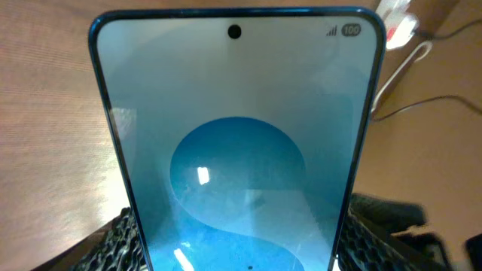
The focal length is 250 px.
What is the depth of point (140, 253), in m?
0.092
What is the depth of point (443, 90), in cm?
69.1
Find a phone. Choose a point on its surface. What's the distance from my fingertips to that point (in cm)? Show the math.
Where the fingertips would meet: pixel (239, 222), depth: about 9.5 cm
Phone: pixel (236, 86), depth: about 7.0 cm
Ahead = object depth - fingertip depth = 7.0 - 9.5 = -2.5 cm
Right of the fingertips: about 0.0 cm
Down from the fingertips: about -4.8 cm
Distance = sqrt(ahead^2 + right^2 + down^2) = sqrt((-2.5)^2 + 0.0^2 + (-4.8)^2) = 5.4 cm
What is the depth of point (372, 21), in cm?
6.3
